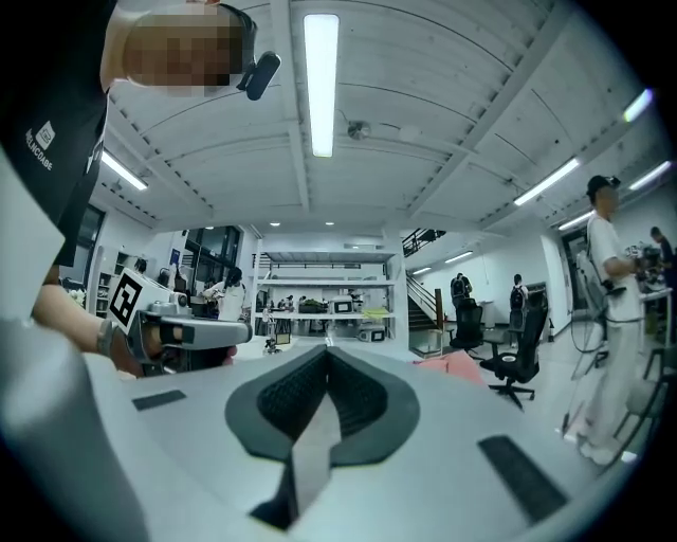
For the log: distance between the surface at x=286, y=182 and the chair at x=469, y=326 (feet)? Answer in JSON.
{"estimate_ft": 12.4}
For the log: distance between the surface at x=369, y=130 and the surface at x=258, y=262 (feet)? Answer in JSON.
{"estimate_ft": 6.2}
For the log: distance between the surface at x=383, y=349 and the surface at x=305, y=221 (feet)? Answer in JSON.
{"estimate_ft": 8.0}
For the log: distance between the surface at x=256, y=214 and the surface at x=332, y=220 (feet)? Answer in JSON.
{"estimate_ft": 4.7}
